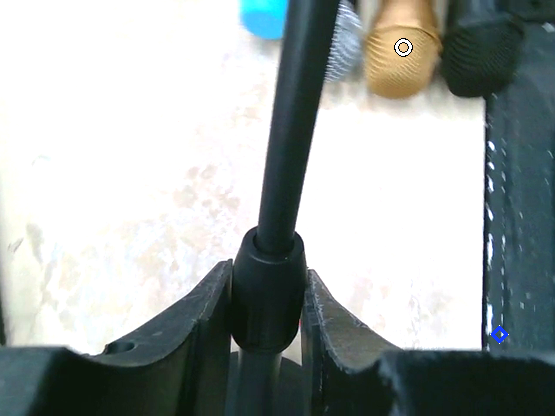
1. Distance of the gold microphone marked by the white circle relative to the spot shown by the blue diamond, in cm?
19.2 centimetres
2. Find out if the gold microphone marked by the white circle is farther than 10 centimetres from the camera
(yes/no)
yes
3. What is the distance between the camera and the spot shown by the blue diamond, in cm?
23.4 centimetres
